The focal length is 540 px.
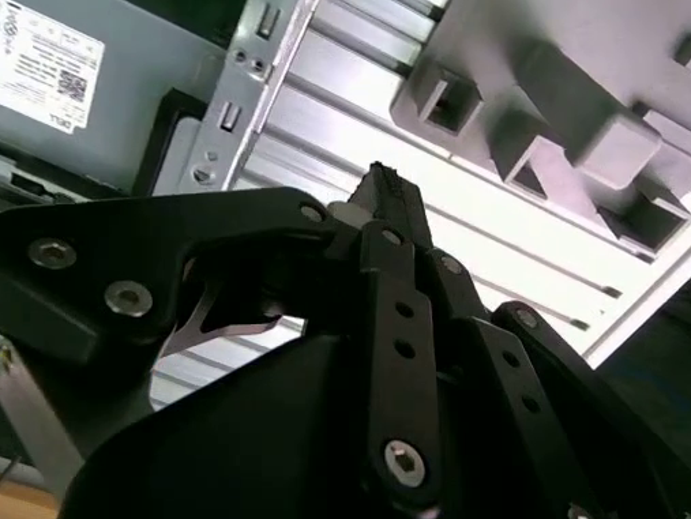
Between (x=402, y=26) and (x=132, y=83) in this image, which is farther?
(x=402, y=26)

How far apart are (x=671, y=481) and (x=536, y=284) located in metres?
0.367

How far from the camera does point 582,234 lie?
41.2 centimetres

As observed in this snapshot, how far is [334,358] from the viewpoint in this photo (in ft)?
0.292

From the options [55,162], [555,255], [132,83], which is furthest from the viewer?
[555,255]

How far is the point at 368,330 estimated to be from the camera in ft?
0.286

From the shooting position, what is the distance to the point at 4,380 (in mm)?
78

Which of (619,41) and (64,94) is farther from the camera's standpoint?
(619,41)

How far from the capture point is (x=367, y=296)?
96 mm

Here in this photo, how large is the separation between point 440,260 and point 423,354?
0.047 meters

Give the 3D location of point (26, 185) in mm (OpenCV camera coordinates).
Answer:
(-132, -30, 221)

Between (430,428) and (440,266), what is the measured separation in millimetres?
59

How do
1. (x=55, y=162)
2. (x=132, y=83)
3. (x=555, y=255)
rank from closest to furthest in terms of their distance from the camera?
(x=132, y=83), (x=55, y=162), (x=555, y=255)

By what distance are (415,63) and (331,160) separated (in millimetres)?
89

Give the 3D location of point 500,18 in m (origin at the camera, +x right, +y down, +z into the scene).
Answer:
(0.095, -0.147, 0.321)

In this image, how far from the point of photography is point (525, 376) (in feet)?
0.309

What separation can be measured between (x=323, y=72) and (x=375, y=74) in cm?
3.4

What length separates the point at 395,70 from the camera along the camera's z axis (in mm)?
349

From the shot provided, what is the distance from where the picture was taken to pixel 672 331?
1.515 metres

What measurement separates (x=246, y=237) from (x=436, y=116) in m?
0.255

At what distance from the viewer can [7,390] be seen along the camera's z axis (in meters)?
0.078

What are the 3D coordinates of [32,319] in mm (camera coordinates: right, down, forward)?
(-42, 8, 73)
